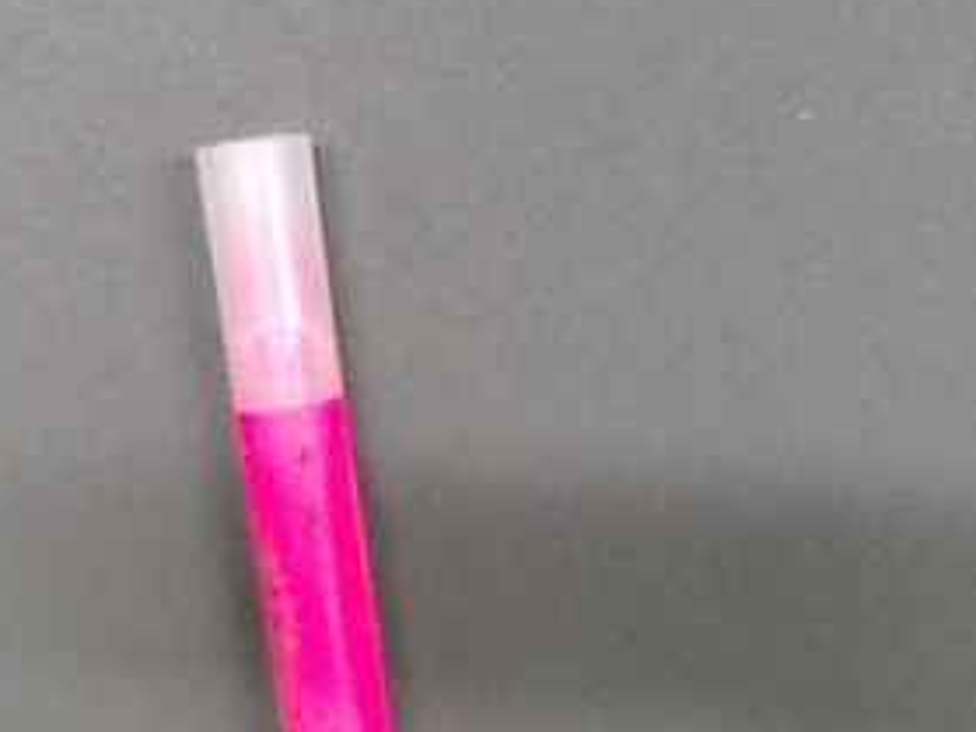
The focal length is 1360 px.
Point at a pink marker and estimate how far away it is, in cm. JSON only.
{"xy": [257, 183], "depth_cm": 18.0}
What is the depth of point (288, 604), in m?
0.186
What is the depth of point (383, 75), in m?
0.184
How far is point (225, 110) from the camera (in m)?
0.185
